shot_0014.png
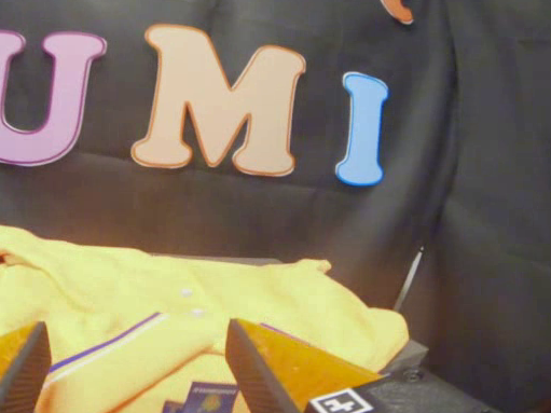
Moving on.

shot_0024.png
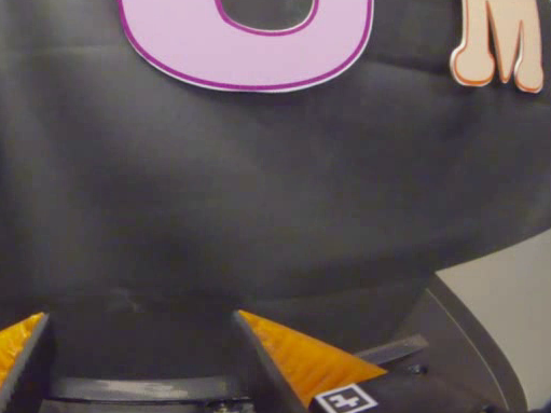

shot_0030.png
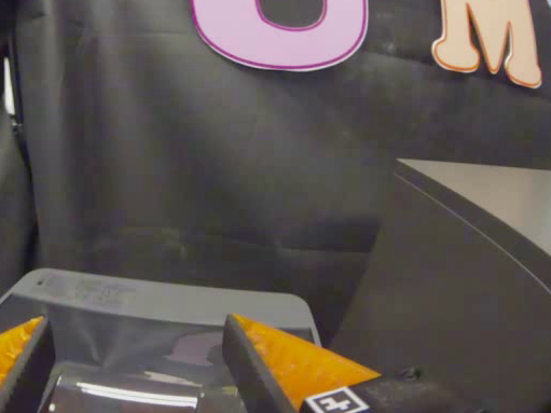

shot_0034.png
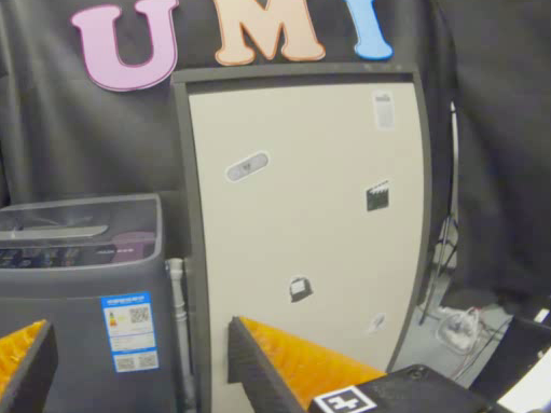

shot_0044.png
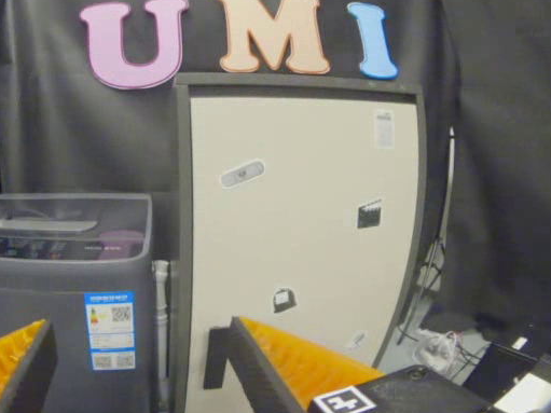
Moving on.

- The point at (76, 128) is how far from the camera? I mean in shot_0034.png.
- Estimated at 31.3 in.
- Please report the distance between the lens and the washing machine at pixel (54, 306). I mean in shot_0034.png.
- Estimated at 13.9 in.
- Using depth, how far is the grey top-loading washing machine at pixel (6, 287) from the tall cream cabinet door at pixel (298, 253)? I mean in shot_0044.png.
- About 14.6 in, straight-line.
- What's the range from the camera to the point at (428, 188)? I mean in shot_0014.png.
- 36.5 in from the camera.
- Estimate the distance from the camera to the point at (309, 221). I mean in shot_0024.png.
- Around 17.8 in.
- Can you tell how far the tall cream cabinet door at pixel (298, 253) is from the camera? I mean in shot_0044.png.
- About 18.1 in from the camera.
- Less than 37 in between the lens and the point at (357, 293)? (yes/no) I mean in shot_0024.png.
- Yes.
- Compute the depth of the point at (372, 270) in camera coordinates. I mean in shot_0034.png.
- That's 20.4 in.
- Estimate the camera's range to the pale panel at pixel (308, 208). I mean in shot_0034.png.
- Roughly 17.7 in from the viewpoint.
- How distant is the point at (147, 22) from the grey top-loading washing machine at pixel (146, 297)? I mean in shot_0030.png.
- About 17.4 in.
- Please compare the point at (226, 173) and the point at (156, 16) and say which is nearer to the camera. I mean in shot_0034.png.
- The point at (226, 173) is closer to the camera.
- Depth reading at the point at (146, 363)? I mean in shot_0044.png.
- Estimated at 16.9 in.
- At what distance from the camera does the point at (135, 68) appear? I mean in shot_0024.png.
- The camera is 12.1 in from the point at (135, 68).
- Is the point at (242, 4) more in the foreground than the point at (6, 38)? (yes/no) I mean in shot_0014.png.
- No.
